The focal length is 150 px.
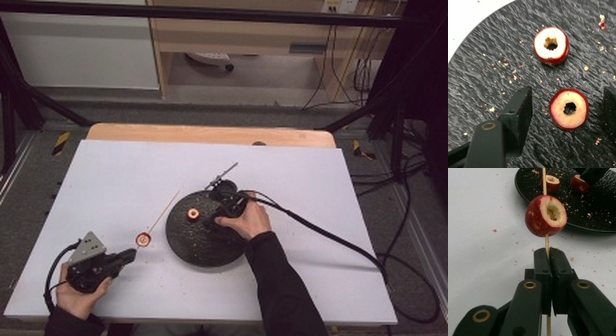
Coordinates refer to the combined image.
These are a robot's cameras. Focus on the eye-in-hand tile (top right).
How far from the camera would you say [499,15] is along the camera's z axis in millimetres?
147

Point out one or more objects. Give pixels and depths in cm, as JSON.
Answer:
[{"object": "cored red fruit", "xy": [568, 108], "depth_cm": 11.0}]

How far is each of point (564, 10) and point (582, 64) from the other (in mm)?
51

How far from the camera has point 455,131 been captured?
142mm

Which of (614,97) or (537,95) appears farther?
(537,95)

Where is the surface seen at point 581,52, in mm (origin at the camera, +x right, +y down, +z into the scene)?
(43, -28, 127)

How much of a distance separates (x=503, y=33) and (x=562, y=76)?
6.9cm

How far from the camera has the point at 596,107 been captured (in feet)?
0.39

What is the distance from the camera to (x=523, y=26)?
0.14m

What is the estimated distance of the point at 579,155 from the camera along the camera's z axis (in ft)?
0.38

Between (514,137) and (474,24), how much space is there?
6.07 inches

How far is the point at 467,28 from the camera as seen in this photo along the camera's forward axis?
183 mm

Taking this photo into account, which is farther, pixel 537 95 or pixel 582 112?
pixel 537 95

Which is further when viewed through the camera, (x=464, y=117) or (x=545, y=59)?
(x=464, y=117)

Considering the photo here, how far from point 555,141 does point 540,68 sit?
2.51 inches

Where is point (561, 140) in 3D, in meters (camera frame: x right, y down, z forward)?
(0.024, 0.046, 0.122)

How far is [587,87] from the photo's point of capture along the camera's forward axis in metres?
0.12

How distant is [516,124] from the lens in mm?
70
